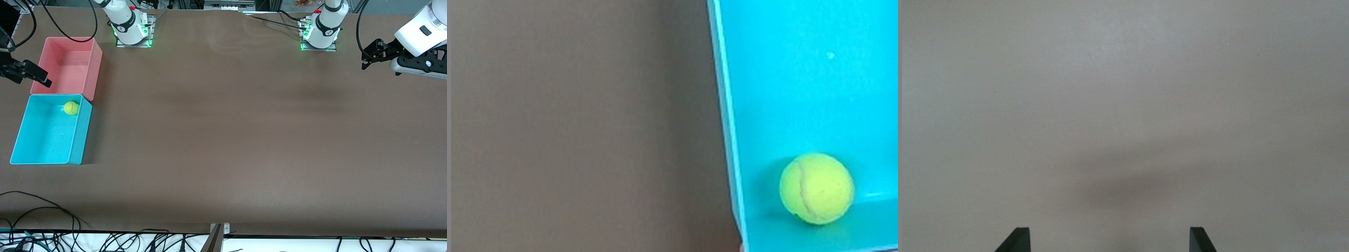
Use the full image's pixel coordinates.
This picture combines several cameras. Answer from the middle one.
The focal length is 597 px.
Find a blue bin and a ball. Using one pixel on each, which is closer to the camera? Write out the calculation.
Blue bin: at (723, 57), depth ≈ 48.3 cm
Ball: at (817, 189), depth ≈ 53.6 cm
Depths: 48.3 < 53.6
Answer: blue bin
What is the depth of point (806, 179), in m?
0.542
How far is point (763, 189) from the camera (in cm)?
59.2
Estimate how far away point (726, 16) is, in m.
0.576
